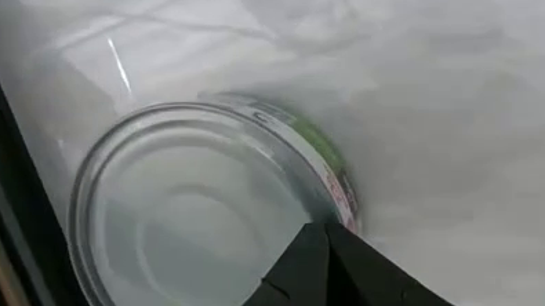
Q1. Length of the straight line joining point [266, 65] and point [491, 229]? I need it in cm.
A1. 8.5 centimeters.

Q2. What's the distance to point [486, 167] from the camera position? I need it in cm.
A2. 12.8 centimeters.

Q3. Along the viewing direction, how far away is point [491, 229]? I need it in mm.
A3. 132 millimeters.

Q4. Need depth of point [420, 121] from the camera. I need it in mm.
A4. 131 millimeters.

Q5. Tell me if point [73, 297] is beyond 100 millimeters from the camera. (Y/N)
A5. Y.

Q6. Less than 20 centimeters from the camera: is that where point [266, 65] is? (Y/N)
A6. Y.

